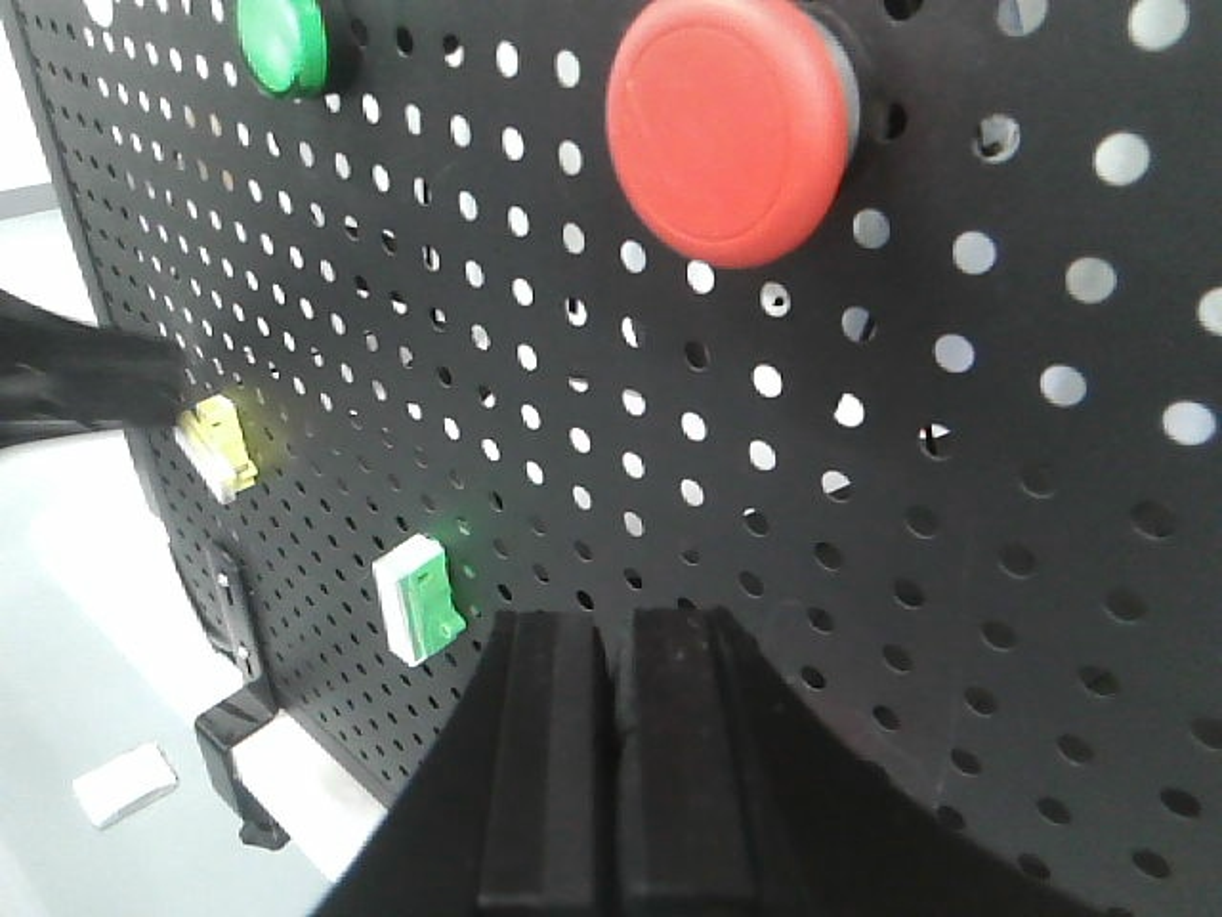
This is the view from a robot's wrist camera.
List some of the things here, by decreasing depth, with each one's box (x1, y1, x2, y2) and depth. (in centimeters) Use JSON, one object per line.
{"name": "black bracket", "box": [195, 544, 288, 850], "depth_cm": 47.3}
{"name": "yellow and white switch", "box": [176, 394, 258, 504], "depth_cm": 35.9}
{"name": "green and white switch", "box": [372, 535, 466, 667], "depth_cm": 28.1}
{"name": "green round button", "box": [237, 0, 330, 97], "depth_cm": 21.2}
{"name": "black perforated board", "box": [10, 0, 1222, 915], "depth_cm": 16.5}
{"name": "red round button", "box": [607, 0, 855, 267], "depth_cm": 14.1}

